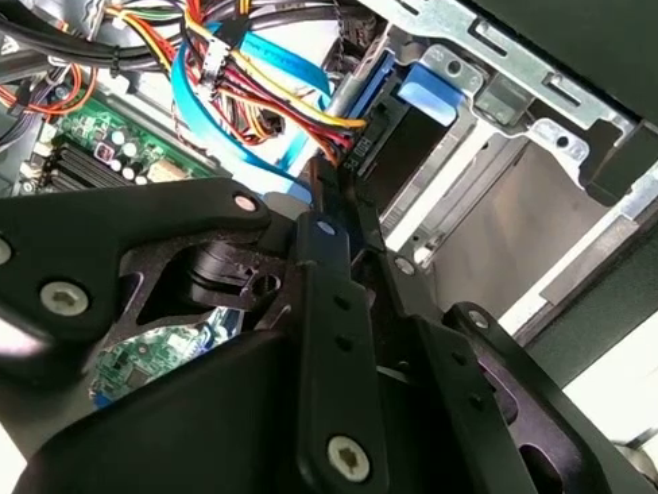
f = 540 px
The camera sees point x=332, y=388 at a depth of 0.08 metres.
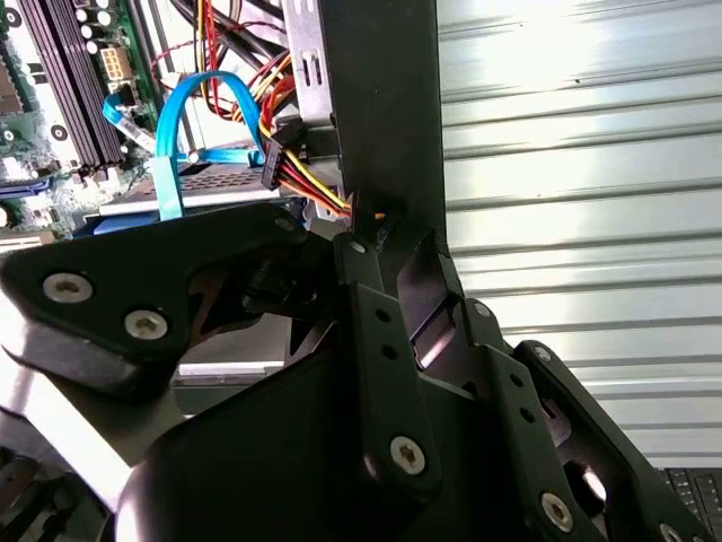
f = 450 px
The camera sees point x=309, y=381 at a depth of 0.08 metres.
